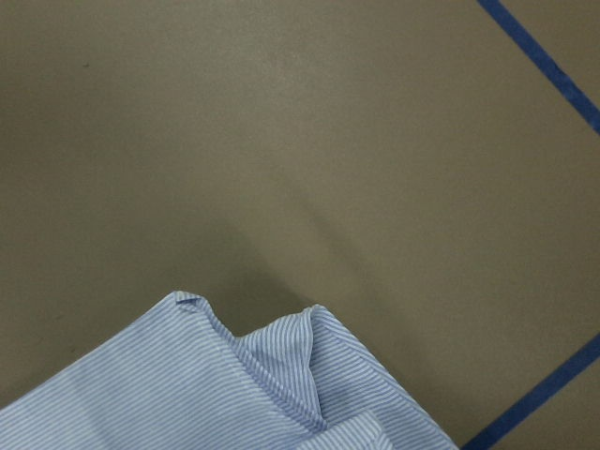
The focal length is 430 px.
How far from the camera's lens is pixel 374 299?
0.814 ft

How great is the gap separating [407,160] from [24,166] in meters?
0.235

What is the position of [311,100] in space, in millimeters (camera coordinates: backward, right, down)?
(-263, 6, -74)

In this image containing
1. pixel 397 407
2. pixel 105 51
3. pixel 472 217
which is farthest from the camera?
pixel 105 51

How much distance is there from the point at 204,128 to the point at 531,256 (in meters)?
0.206

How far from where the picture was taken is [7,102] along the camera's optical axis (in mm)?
274

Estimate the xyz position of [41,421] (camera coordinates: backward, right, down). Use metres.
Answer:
(-0.253, -0.152, 0.116)

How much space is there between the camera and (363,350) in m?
0.231

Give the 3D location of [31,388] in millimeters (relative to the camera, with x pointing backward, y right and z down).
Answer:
(-256, -160, 98)

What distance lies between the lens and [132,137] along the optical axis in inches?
10.51

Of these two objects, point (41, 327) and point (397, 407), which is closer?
point (397, 407)

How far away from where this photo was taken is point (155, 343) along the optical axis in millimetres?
250

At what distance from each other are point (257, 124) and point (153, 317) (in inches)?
5.10

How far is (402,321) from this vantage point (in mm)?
247

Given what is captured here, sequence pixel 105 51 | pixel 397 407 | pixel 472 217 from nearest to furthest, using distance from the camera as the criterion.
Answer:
pixel 397 407 < pixel 472 217 < pixel 105 51

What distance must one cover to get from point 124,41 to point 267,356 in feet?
0.698

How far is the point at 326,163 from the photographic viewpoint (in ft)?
0.846

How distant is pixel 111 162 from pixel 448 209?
0.673 ft

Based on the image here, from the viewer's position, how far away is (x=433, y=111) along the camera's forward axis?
0.848 ft

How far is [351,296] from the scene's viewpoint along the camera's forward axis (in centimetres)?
24.8

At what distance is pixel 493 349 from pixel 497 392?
0.024 meters

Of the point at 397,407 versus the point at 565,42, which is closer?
the point at 397,407
